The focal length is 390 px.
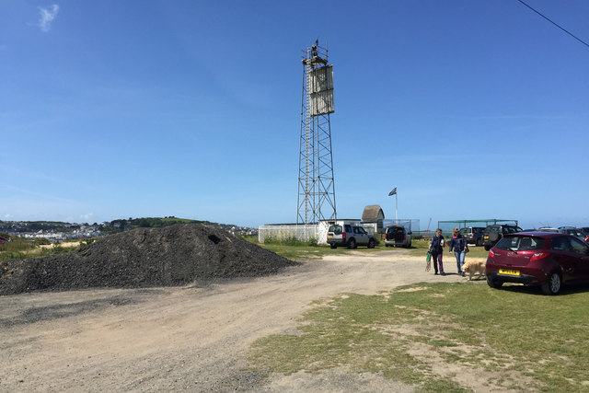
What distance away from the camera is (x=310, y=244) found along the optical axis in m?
33.9

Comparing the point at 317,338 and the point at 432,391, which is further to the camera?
the point at 317,338

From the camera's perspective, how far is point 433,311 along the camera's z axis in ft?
27.5

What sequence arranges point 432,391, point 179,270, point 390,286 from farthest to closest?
1. point 179,270
2. point 390,286
3. point 432,391

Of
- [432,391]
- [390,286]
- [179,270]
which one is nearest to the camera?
[432,391]

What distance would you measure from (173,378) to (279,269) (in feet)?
40.4

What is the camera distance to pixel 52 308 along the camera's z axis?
32.4 ft

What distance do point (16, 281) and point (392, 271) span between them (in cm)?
1355

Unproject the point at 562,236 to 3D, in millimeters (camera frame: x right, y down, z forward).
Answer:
(7182, 1059, 10383)

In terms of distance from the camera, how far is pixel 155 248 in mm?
16109

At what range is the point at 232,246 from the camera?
57.9 feet

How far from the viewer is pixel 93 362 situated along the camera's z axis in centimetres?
593

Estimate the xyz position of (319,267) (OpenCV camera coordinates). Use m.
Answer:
(1.20, 3.36, 18.38)

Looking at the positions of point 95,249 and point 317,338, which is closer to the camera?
point 317,338

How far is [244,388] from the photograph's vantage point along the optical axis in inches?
182

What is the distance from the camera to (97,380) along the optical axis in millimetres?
5129

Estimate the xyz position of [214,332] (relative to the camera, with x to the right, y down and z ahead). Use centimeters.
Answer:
(-153, 262, 746)

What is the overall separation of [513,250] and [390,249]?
20.6 m

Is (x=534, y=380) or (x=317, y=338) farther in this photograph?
(x=317, y=338)

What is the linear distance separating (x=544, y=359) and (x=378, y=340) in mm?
2310

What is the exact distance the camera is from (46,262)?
13.9 metres

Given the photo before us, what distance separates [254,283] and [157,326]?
6120 mm

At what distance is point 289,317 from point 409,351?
319 cm
